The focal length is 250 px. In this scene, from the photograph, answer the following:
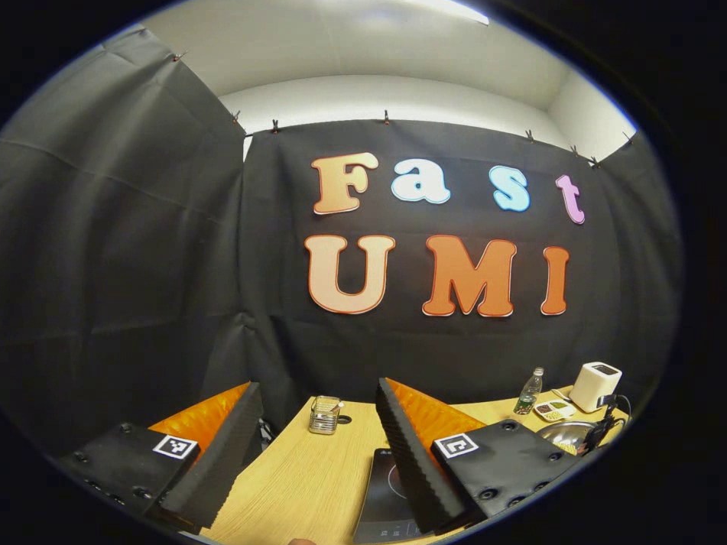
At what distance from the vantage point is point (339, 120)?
0.964 m

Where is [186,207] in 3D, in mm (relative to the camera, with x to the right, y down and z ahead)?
(-508, -226, 558)

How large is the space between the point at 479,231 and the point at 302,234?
0.652 m

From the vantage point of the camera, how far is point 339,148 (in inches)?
35.22

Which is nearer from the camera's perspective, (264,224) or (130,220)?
(130,220)

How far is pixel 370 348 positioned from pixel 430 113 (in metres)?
1.314

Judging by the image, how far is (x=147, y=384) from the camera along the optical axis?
36.9 cm

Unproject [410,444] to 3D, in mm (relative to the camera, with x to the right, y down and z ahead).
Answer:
(23, 76, 73)

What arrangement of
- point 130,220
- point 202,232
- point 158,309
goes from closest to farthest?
point 130,220, point 158,309, point 202,232

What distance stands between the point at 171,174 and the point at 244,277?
504mm

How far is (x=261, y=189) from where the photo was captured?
0.872 meters

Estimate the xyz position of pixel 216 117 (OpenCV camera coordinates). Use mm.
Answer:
(-525, -703, 638)

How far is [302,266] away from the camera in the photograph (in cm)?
86.5

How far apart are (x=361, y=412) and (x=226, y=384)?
49.2 centimetres

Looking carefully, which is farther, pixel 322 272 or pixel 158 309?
pixel 322 272

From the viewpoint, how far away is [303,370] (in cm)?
84.7

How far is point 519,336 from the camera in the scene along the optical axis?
737 millimetres

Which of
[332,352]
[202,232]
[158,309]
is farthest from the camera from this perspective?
[332,352]

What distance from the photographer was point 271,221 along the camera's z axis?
2.881ft

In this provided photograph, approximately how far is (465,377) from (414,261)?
51.5 cm

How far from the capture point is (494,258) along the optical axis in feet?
2.555

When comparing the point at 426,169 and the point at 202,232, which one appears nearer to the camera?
the point at 202,232

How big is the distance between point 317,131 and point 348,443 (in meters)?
1.312
